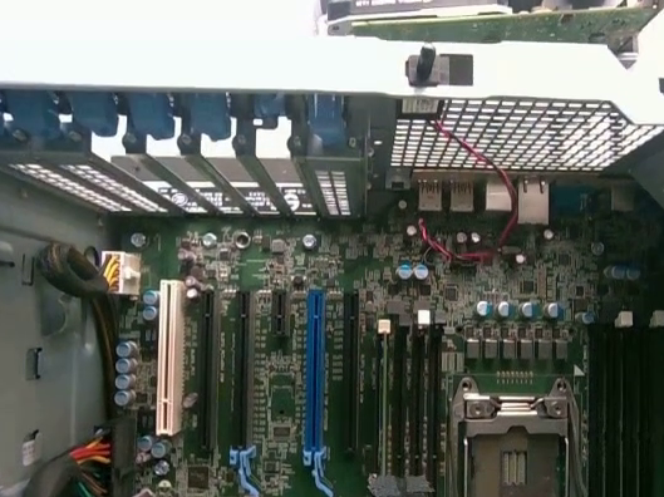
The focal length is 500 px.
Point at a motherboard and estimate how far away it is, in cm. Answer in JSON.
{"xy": [310, 358], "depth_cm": 28.2}
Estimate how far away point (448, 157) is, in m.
0.24
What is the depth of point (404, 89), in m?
0.14
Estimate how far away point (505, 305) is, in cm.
28.3
